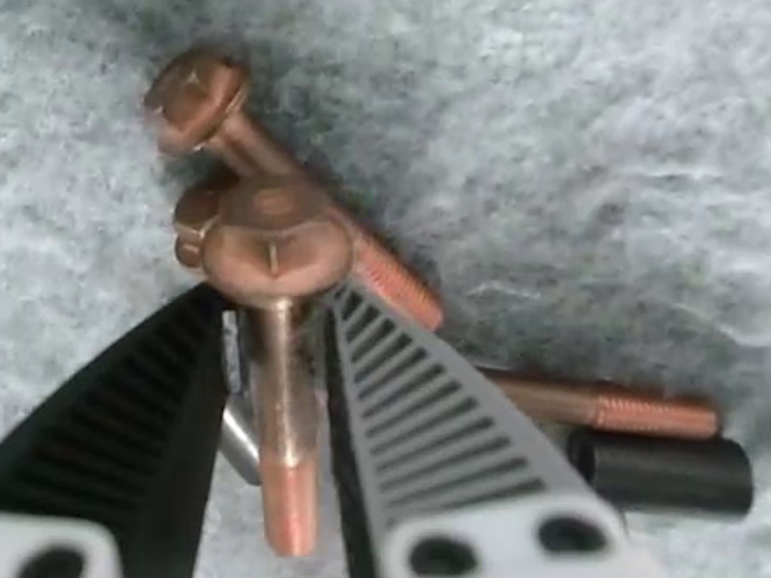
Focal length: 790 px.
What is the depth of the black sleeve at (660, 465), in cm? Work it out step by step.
True size ≈ 1.7 cm
Opposite edges: (657, 514), (663, 437)
Size in pixels = √((663 − 657)² + (514 − 437)²) = 77 px
Depth = focal length × true size / size in pixels = 790 × 1.7 / 77 = 17.4 cm
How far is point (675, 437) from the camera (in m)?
0.17
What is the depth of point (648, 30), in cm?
13.1
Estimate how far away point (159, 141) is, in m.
0.14
